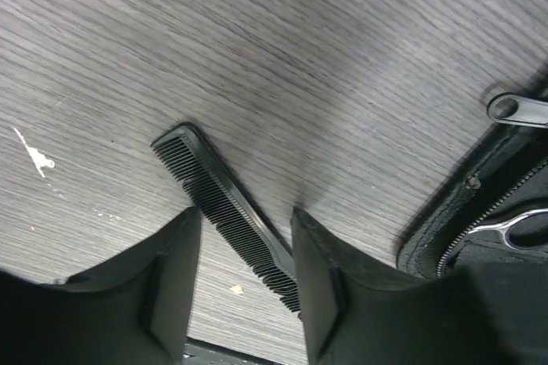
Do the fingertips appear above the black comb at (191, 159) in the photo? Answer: nope
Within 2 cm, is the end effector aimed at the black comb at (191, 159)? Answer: nope
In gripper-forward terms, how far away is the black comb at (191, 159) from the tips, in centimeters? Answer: 0.7
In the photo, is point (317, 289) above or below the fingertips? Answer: below
